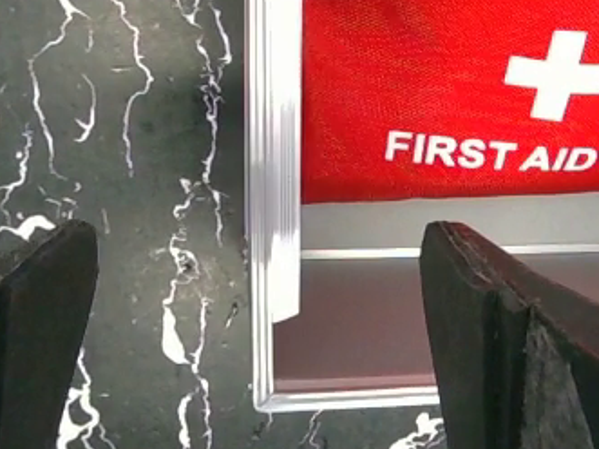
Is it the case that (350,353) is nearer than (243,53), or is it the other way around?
(350,353)

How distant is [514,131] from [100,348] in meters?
0.199

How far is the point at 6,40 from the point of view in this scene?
280 mm

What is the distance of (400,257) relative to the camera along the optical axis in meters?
0.321

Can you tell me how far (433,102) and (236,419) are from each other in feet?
0.565

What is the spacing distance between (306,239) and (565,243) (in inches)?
4.71

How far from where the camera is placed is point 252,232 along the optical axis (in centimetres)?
19.3

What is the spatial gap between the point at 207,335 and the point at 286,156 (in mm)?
154

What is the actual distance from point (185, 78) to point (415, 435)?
0.198 m

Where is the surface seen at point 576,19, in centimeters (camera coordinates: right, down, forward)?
(9.6, -7.1, 24.0)

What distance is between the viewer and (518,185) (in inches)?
11.29

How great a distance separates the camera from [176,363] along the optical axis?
0.326 meters

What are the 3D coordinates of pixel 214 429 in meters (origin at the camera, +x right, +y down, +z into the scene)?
(-0.039, 0.094, 0.337)

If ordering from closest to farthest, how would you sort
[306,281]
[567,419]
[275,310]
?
[567,419] → [275,310] → [306,281]

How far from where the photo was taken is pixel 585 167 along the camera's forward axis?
0.280 metres

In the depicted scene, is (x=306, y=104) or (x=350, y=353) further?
(x=306, y=104)

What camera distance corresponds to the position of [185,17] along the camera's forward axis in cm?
28.4

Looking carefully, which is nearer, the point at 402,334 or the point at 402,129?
the point at 402,334

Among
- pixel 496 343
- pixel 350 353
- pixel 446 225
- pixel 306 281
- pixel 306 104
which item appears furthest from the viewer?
pixel 306 281

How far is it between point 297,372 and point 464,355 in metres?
0.098

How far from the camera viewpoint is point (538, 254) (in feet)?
1.068

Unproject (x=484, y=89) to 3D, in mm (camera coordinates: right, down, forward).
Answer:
(68, -50, 259)

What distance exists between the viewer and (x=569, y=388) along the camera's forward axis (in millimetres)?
78
